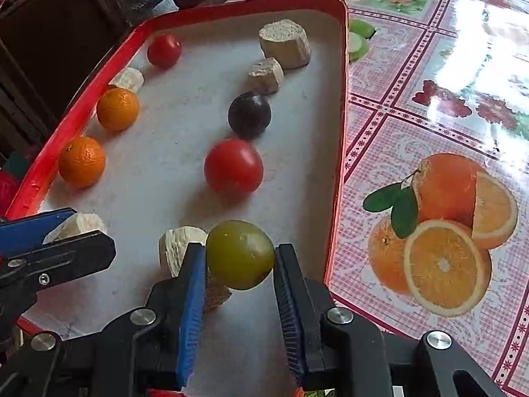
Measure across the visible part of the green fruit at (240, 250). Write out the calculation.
Real span ≈ 2.6 cm
Endpoints: (240, 220), (240, 289)
Span in the image = 289 − 220 = 69 px
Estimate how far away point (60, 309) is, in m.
0.165
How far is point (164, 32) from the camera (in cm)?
32.3
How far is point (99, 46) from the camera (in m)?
1.077
